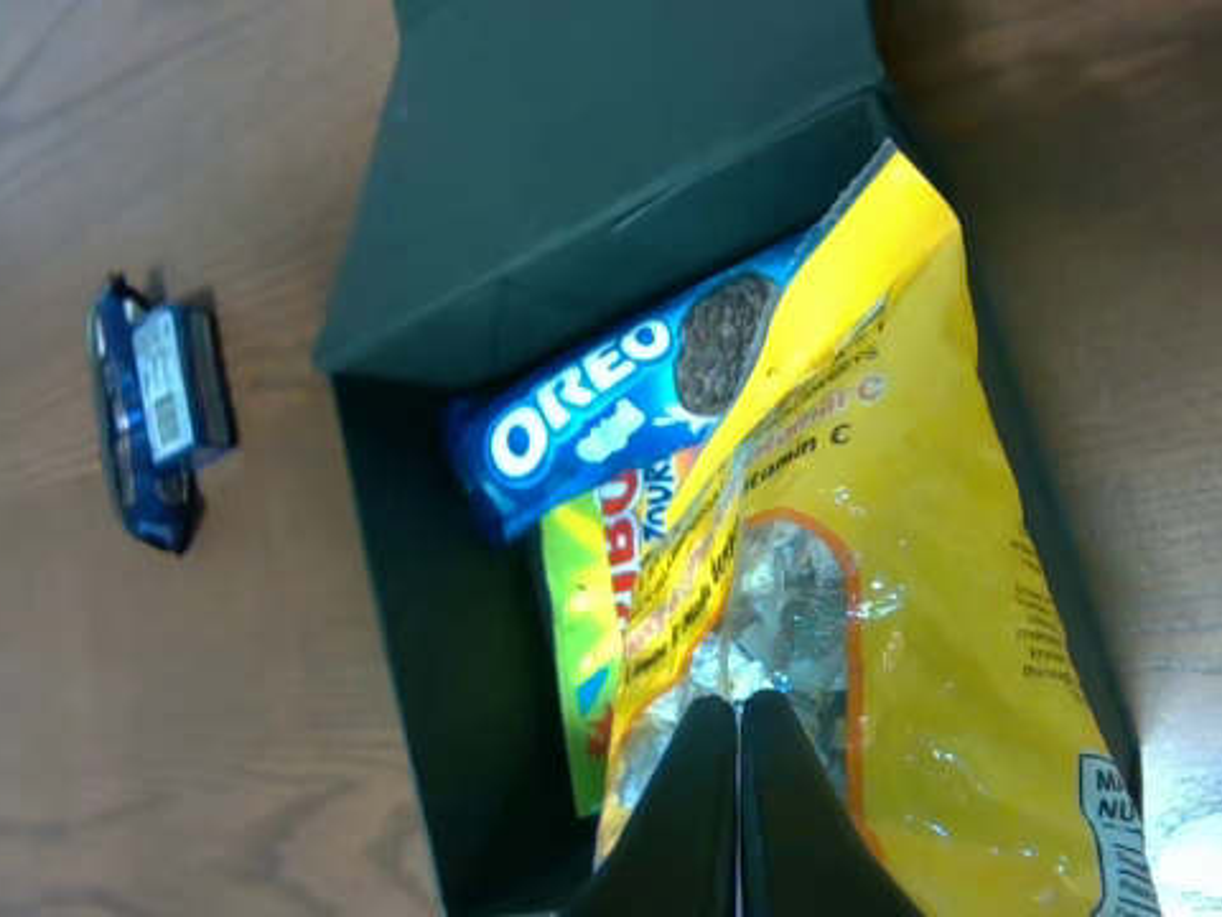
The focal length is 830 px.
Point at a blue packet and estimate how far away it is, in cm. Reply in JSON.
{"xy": [627, 398], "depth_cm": 25.5}
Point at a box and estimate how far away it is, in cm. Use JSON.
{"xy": [622, 136], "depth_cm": 23.3}
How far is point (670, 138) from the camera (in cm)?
22.0
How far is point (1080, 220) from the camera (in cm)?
24.3
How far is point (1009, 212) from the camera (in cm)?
25.2
